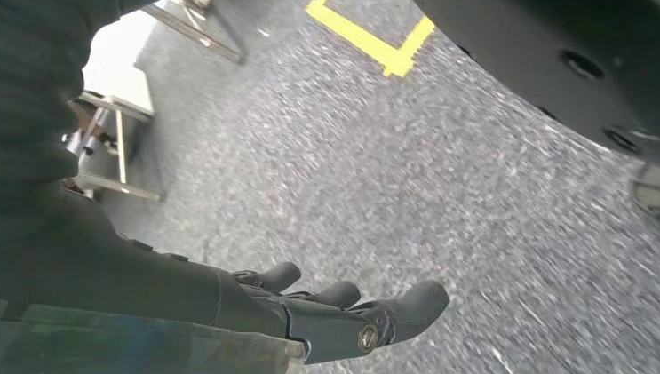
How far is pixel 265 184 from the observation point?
1099 mm

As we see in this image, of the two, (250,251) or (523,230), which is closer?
(523,230)

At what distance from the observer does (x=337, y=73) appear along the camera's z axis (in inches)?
40.31

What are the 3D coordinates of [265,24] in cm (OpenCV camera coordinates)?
(-23.5, -59.2, 140.7)

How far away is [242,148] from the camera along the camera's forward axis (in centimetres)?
124.2

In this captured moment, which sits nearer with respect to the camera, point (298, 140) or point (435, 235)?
point (435, 235)

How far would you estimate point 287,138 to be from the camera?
109.1 centimetres

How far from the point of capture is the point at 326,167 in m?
0.935

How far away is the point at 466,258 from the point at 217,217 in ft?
2.794

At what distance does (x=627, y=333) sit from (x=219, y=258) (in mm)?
996

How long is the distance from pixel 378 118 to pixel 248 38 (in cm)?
85.2

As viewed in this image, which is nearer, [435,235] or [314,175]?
[435,235]

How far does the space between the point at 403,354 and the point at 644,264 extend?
0.375 meters

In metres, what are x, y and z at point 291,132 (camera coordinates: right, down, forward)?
(-0.106, -0.152, 1.080)

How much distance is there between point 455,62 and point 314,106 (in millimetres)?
405

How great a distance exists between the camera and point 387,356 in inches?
26.20

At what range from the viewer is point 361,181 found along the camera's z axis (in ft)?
2.754

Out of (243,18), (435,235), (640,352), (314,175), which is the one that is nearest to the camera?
(640,352)

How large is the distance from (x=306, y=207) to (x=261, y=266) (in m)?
0.209

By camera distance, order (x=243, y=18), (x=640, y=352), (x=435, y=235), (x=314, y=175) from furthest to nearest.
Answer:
(x=243, y=18), (x=314, y=175), (x=435, y=235), (x=640, y=352)

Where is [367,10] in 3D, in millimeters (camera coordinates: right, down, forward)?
(100, -472, 1024)

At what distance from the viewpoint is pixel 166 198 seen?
1.546 m

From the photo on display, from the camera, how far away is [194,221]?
4.380 ft
